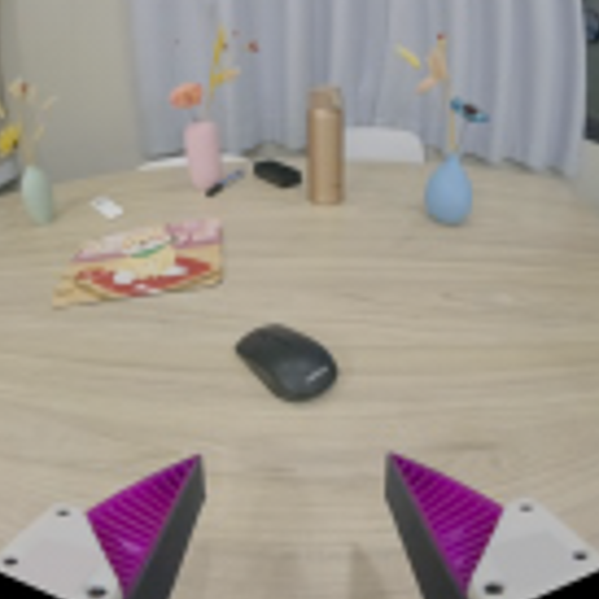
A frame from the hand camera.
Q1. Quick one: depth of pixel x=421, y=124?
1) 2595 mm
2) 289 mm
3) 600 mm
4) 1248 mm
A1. 4) 1248 mm

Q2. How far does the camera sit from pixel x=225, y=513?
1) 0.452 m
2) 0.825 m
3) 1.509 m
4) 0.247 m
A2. 4) 0.247 m

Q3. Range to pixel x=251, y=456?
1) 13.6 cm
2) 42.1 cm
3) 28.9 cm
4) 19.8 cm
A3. 3) 28.9 cm

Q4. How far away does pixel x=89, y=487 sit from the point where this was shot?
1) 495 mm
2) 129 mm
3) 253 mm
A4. 3) 253 mm

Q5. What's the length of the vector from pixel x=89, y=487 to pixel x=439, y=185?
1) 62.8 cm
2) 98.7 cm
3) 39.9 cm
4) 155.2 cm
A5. 1) 62.8 cm

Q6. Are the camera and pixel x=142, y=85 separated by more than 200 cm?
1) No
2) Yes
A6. 1) No

